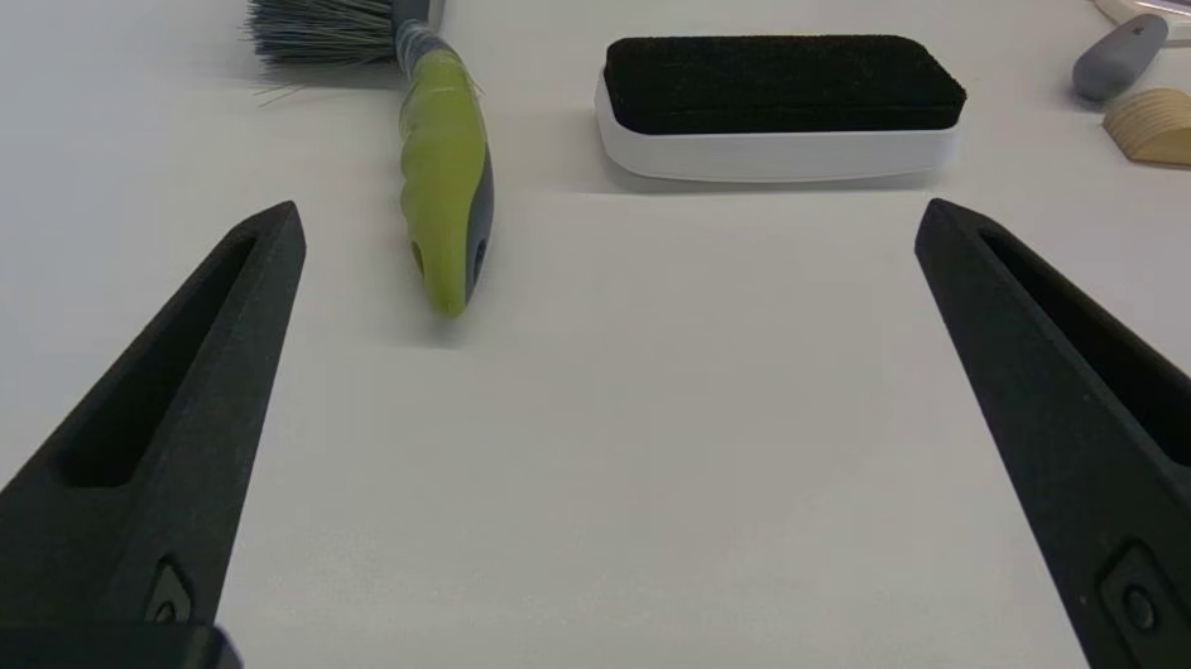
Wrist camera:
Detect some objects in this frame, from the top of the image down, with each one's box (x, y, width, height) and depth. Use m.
- gray plastic object: [1072, 14, 96, 88]; 0.342 m
- white plastic object: [595, 73, 361, 110]; 0.289 m

